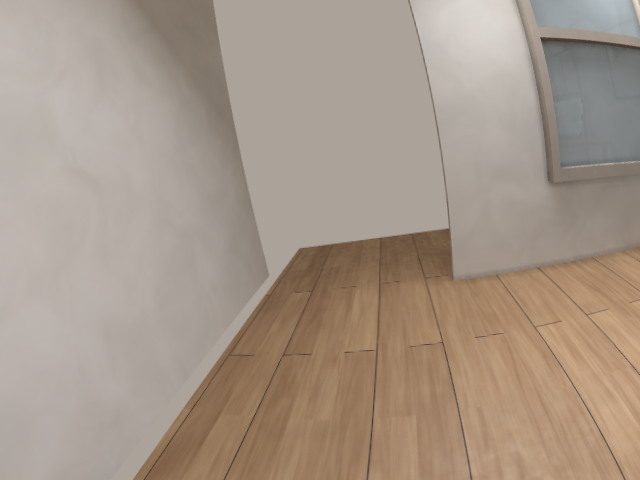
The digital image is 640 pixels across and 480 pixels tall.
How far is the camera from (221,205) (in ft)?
6.924

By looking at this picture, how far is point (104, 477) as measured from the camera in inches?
31.33

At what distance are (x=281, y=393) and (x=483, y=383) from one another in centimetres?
84.6

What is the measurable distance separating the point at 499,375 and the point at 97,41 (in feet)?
7.405

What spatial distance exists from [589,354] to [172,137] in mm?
2334

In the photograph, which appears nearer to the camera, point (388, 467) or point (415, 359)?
point (388, 467)

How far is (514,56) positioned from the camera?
4.875 feet

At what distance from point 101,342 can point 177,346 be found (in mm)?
490

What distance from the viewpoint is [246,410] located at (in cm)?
121.0

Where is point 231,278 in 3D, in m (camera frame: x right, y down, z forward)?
(-0.597, 0.260, 2.118)

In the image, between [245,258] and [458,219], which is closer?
[458,219]

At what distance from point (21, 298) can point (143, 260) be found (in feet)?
2.120

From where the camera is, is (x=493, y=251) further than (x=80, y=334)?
Yes

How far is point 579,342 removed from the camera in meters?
1.073

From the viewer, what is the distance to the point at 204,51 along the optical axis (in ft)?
6.548

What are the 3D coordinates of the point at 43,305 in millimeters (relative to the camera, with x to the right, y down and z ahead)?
(-914, 217, 779)

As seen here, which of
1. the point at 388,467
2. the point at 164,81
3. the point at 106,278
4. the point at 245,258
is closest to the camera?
the point at 388,467

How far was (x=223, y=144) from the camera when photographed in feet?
7.279

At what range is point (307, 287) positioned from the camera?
237.2 cm

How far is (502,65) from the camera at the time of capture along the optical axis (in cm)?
152.3

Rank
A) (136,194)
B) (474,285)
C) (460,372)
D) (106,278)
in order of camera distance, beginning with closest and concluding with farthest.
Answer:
1. (106,278)
2. (460,372)
3. (136,194)
4. (474,285)

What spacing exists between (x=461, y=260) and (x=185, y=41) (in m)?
2.324

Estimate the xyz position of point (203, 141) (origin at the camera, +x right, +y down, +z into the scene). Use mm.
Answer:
(-759, -642, 1949)
